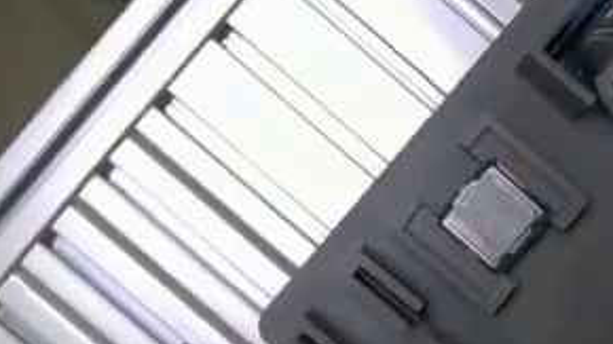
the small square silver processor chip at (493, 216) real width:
3.5 centimetres
